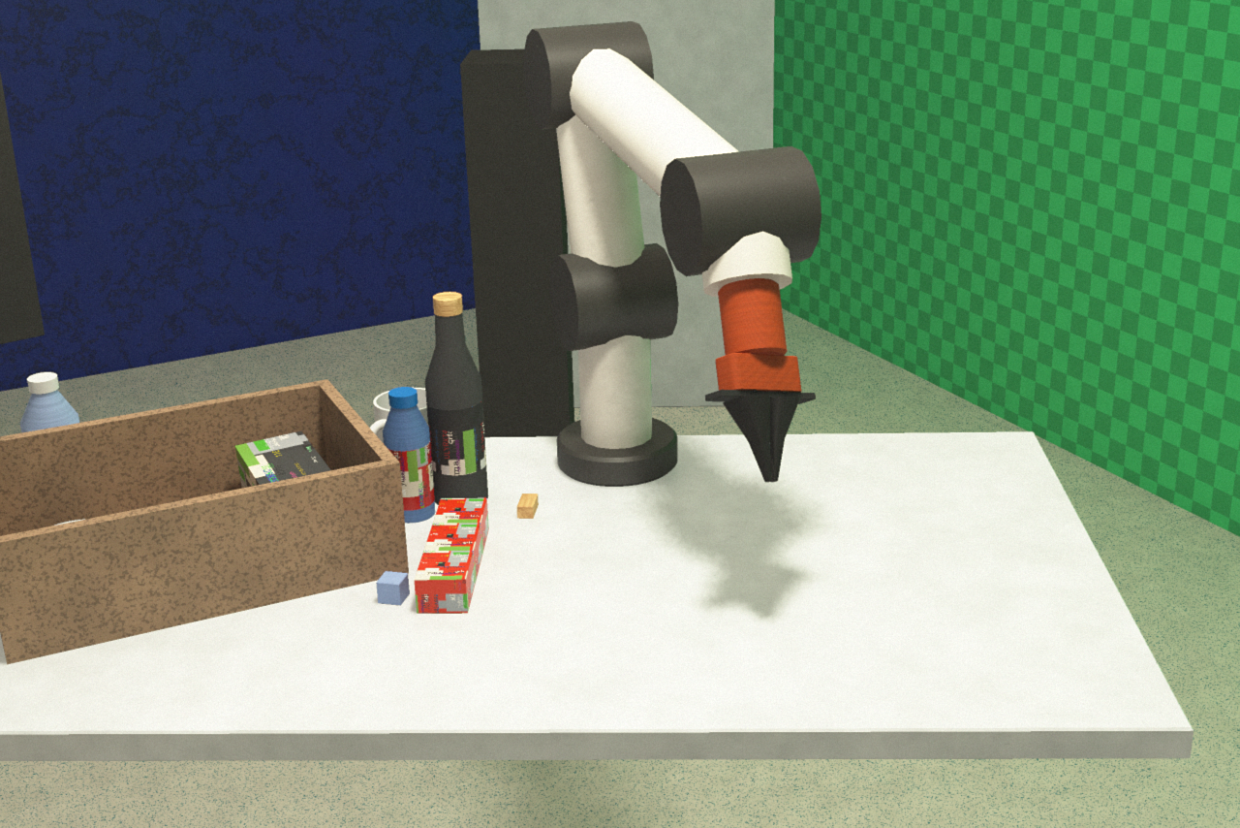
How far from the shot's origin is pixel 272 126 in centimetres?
492.2

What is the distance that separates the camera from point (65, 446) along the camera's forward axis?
165.1cm

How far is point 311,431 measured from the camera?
69.39 inches

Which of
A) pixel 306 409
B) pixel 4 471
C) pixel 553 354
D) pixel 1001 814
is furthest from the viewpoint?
pixel 553 354

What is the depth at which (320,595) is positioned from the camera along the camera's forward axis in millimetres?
1550

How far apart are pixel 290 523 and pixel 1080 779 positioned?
1829 mm

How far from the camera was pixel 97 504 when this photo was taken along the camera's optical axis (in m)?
1.686

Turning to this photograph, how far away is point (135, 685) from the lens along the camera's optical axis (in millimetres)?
1404

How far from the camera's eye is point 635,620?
1490 mm

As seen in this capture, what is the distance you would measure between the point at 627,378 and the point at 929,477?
35.3 centimetres

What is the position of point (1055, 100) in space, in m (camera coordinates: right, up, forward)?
(1.086, 0.781, 3.980)

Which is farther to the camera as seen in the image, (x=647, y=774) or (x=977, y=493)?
(x=647, y=774)

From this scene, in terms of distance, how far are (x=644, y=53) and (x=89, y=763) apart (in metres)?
1.929

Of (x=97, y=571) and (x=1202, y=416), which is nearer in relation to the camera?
(x=97, y=571)

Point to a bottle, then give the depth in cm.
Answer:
(454, 408), 168.2 cm

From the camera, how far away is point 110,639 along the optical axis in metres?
1.478

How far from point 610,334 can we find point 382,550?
13.71 inches

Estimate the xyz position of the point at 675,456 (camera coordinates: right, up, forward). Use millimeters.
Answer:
(63, -48, 1805)
